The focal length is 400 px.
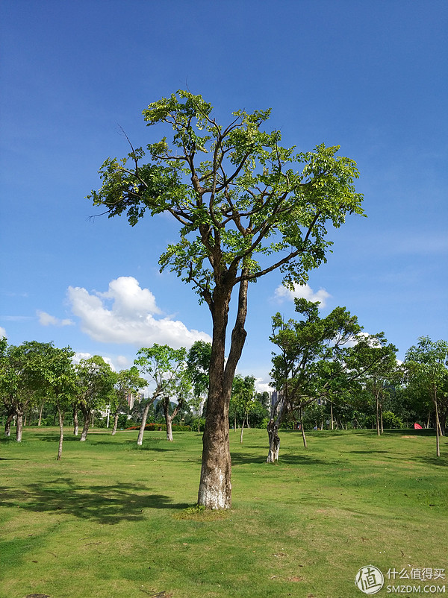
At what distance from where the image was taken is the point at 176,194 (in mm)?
13195

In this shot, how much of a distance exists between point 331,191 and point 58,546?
12.1 metres

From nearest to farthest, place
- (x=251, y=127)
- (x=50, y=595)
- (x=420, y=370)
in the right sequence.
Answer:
1. (x=50, y=595)
2. (x=251, y=127)
3. (x=420, y=370)

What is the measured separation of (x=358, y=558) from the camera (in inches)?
360

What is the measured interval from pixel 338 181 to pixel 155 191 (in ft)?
20.4

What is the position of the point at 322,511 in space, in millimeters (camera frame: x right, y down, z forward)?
(3530, 7580, 14414)

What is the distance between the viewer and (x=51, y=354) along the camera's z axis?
28828mm

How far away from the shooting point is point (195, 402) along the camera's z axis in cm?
5744

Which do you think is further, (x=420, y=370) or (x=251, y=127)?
(x=420, y=370)

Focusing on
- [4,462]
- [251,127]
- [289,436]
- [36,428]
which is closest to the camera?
[251,127]

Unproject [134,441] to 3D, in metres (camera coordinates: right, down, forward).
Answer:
(-11.00, 17.53, 49.78)

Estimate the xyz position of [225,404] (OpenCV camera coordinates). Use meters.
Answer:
(0.04, 3.55, 13.56)

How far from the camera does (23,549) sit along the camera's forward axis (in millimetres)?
9344

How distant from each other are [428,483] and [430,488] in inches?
53.0

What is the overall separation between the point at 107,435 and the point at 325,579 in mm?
59831

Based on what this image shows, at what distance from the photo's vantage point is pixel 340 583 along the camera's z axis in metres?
7.77

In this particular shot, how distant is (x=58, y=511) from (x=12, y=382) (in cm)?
2355

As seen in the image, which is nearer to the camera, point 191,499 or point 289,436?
point 191,499

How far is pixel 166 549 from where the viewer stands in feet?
31.2

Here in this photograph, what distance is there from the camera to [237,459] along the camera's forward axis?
3309cm

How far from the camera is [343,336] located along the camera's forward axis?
34844mm

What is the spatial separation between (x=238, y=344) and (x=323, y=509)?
6.82m

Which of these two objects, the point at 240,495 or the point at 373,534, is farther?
the point at 240,495
